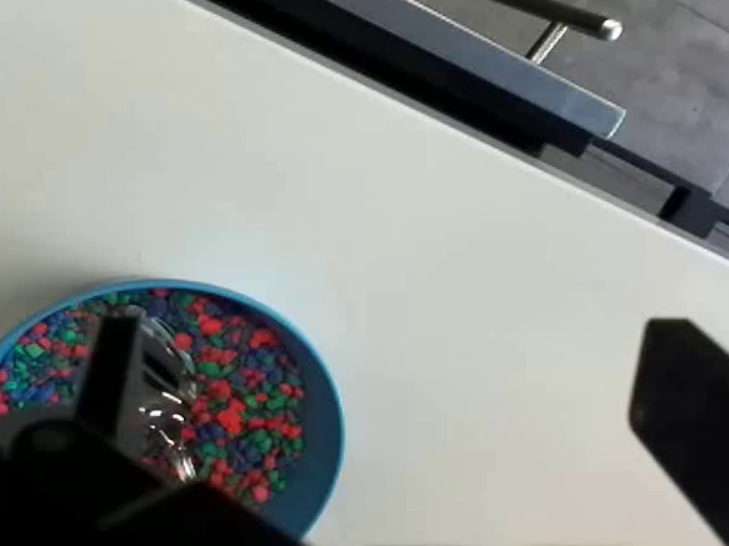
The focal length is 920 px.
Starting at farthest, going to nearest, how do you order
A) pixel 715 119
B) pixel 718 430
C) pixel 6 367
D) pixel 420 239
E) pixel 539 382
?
pixel 715 119, pixel 539 382, pixel 420 239, pixel 6 367, pixel 718 430

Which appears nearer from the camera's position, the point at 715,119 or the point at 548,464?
the point at 548,464

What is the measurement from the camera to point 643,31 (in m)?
1.439

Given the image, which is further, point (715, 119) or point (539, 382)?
point (715, 119)

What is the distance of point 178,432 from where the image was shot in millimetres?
419

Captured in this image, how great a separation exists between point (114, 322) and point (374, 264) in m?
0.311

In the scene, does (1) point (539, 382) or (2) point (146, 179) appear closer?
(2) point (146, 179)

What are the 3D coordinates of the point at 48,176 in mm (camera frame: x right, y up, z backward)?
(-138, 42, -387)

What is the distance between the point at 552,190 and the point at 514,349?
8.8cm

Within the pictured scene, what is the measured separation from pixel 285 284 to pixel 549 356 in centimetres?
15.5

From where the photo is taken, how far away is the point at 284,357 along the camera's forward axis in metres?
0.409

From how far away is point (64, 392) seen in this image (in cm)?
39.7

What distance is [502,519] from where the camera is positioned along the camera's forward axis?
1.810ft

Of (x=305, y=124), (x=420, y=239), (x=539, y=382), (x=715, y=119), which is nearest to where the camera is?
(x=305, y=124)

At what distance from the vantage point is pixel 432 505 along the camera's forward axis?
1.747 ft

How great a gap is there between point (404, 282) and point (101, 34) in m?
0.191

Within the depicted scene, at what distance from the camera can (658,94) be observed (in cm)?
148.9

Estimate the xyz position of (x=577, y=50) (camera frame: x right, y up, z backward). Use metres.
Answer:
(0.307, 0.329, -1.422)

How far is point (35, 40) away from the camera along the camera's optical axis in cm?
36.1

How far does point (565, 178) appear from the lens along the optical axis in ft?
1.550

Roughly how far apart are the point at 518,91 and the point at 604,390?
0.559ft

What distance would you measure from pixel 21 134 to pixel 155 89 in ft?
0.199

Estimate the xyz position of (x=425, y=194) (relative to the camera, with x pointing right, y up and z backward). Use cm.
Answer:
(2.8, 3.8, -44.7)
